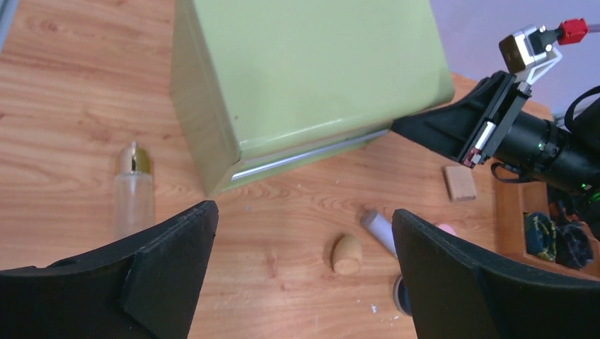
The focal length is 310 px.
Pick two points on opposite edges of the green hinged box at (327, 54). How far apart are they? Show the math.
Physical span ≈ 32.0 cm
Edges: (173, 104), (433, 20)
Span in the image = √((433 − 173)² + (104 − 20)²) = 273 px
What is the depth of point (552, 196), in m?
0.608
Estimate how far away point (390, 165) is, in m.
0.524
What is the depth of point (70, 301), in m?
0.057
